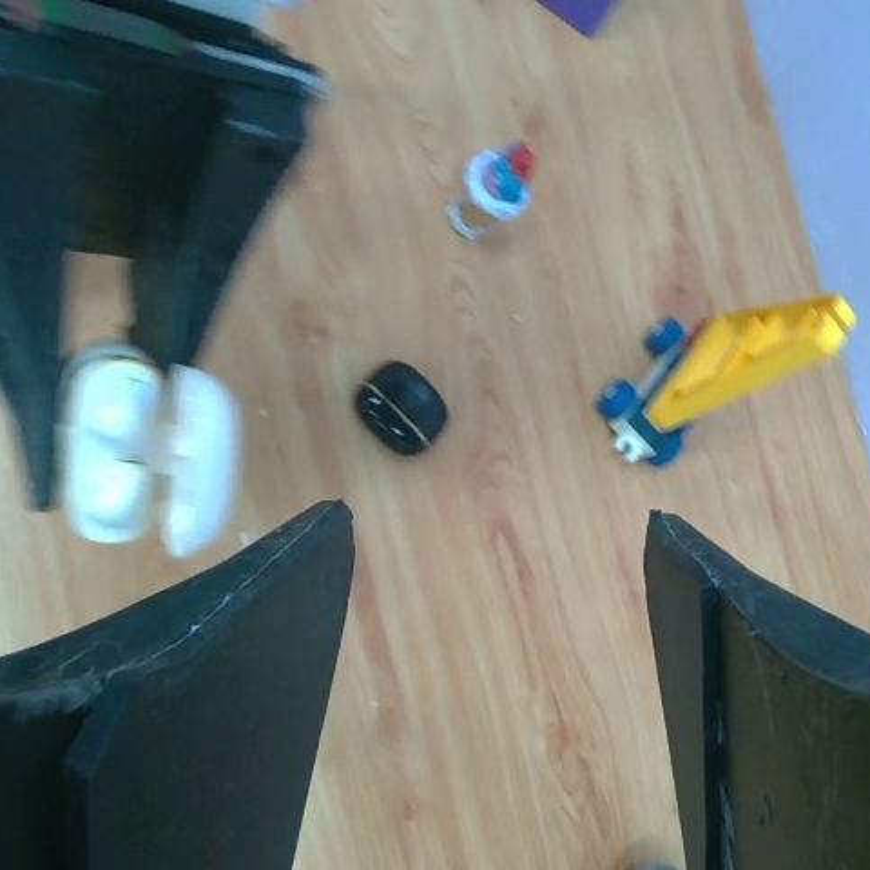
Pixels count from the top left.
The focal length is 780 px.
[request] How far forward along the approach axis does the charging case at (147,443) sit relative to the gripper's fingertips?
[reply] 1.7 inches.
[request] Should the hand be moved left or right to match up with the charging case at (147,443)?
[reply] Left.
